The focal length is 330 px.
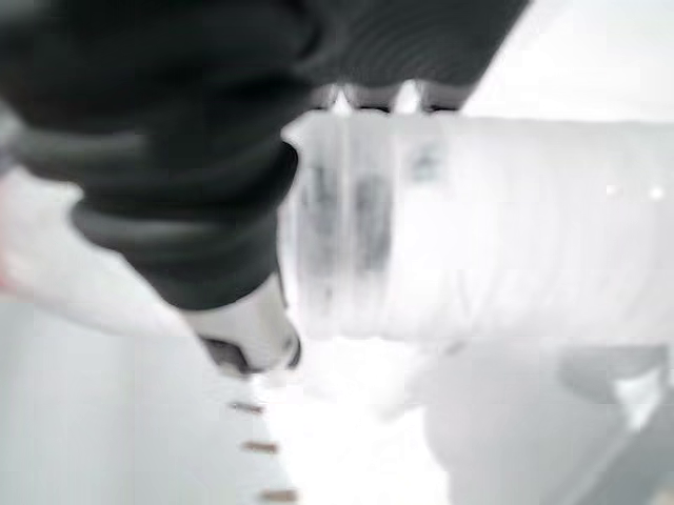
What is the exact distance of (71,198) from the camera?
0.096 meters

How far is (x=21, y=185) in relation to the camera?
98 millimetres

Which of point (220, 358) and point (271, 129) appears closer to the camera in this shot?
point (271, 129)

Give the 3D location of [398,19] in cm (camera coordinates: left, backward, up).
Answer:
(-1.6, -7.0, 5.2)

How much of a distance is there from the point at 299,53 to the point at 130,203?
3.7 cm

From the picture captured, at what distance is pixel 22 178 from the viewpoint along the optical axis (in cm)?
9.7

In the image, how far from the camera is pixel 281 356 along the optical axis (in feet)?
0.309

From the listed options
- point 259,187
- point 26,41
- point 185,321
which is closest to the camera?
point 26,41

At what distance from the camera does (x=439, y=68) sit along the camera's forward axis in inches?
3.75

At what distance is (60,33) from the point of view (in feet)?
0.124

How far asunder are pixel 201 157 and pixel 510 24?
79mm

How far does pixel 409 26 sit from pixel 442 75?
0.025m

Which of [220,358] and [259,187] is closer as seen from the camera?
[259,187]

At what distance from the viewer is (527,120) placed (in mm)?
90

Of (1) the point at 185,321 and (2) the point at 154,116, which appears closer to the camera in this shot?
(2) the point at 154,116

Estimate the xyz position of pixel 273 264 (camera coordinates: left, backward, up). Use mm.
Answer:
(11, -75, 1)

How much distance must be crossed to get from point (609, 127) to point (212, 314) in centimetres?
11.2

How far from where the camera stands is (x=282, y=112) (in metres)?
0.055

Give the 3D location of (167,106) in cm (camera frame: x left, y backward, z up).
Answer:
(2.1, -4.5, 2.2)

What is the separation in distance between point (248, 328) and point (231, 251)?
0.088 ft

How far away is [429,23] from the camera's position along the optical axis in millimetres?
75

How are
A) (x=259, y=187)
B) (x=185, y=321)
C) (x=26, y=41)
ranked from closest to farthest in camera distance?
(x=26, y=41) → (x=259, y=187) → (x=185, y=321)
